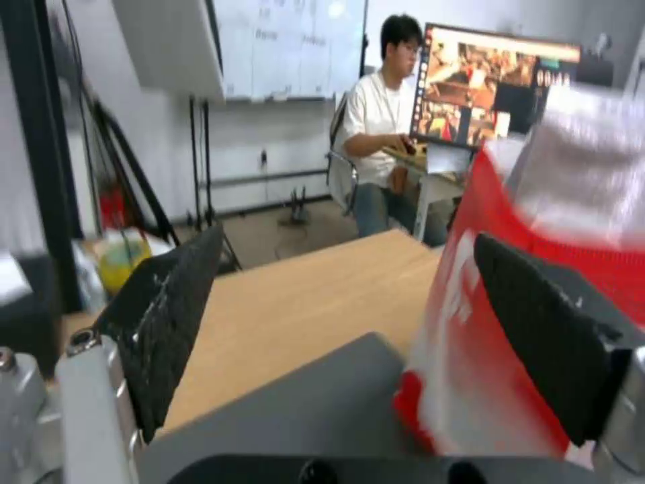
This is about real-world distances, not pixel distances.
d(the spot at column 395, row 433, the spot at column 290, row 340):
0.20 metres
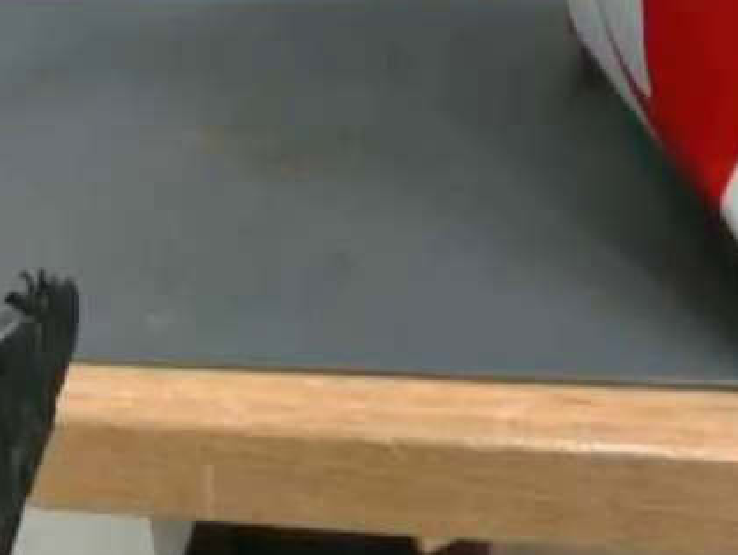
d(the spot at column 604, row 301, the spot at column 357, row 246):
0.09 metres
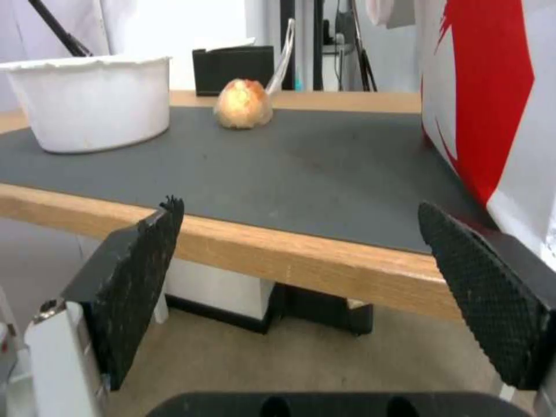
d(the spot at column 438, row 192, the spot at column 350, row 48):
2.56 metres
